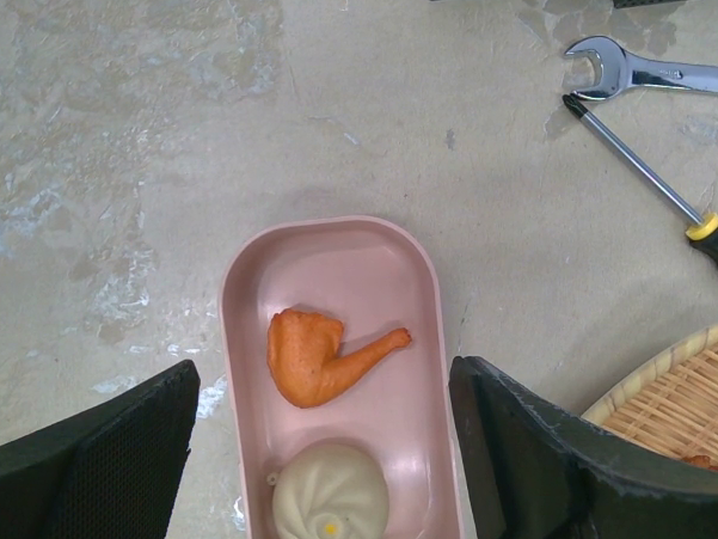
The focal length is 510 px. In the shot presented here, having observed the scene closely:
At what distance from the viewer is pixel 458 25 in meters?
0.278

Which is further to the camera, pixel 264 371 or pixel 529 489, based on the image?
pixel 264 371

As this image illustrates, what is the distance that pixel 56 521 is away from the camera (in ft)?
0.252

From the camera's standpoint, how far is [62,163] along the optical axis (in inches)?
10.73

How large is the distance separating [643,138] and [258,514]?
0.920 ft

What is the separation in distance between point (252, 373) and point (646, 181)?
234 millimetres

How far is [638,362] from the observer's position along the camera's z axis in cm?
28.0

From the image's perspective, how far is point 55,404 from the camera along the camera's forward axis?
0.895 feet

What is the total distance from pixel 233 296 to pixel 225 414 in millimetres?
72

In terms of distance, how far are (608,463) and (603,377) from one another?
0.750ft

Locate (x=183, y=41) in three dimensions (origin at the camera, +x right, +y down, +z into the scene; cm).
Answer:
(-9.3, -12.1, 27.4)

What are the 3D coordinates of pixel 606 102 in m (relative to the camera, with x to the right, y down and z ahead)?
(0.135, -0.091, 0.280)

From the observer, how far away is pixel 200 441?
0.275 m

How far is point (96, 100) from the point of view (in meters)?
0.273

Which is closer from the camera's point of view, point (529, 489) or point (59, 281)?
point (529, 489)

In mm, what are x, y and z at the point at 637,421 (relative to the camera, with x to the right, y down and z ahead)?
(143, 78, 260)

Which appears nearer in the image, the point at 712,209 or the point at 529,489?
the point at 529,489

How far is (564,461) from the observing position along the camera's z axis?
8.1 cm

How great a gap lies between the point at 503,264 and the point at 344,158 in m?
0.103

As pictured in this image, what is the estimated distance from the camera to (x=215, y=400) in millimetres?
275

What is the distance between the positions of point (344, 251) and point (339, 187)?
0.115 feet
